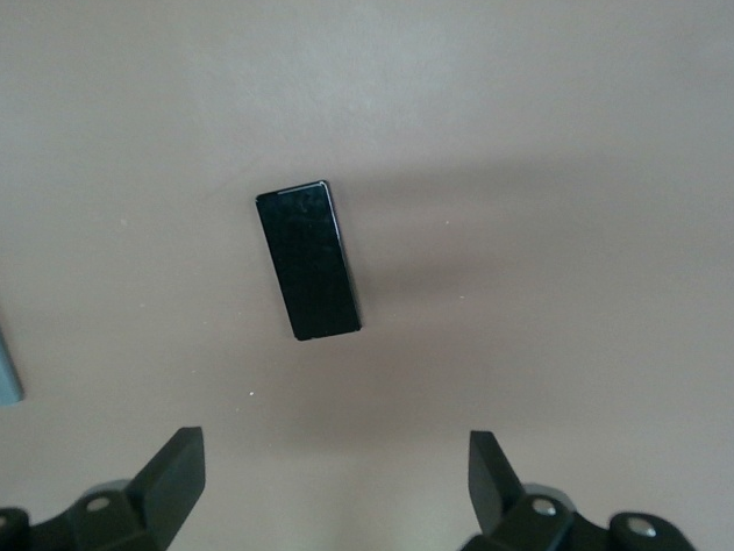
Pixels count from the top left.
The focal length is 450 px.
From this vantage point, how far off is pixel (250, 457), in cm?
53.9 cm
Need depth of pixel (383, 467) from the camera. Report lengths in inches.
21.1 in
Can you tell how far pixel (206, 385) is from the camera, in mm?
511 mm
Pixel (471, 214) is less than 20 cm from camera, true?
Nope
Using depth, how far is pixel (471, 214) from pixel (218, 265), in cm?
26.3 cm
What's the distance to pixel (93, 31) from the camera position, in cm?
40.4 cm
